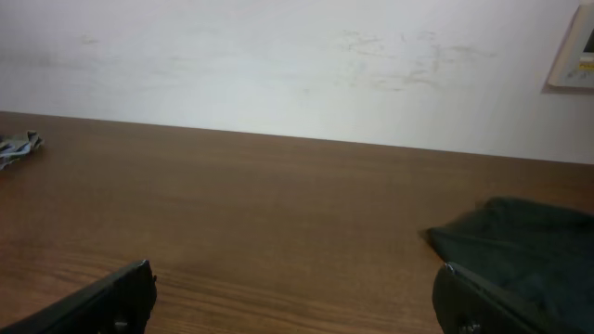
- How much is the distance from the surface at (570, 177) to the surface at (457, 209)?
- Around 26.4 cm
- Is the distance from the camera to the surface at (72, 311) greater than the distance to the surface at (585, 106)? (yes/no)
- No
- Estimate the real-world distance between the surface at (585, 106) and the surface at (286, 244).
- Around 58.3 cm
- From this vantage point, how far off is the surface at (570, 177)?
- Around 51.5 cm
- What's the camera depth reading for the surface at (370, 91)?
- Around 57.0 cm
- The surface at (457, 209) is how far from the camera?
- Around 42.5 cm
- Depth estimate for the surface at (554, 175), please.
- Around 52.0 cm
